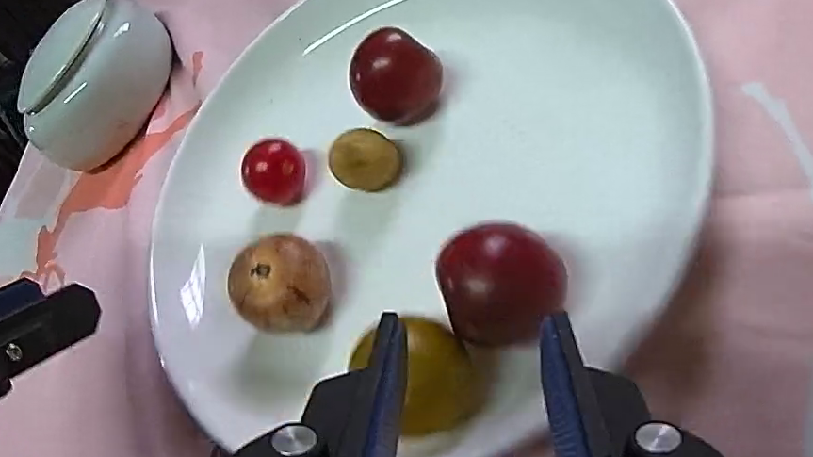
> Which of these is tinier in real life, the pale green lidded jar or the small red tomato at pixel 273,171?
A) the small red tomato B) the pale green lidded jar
A
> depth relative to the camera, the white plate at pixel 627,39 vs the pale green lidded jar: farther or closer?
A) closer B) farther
A
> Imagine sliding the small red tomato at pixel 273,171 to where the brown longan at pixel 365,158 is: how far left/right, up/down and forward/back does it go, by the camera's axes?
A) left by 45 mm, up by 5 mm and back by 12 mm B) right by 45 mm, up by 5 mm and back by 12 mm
B
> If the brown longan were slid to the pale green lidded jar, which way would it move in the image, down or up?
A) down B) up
B
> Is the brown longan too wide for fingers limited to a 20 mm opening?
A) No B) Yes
B
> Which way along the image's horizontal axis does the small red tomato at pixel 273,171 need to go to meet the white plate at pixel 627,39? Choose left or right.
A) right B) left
A
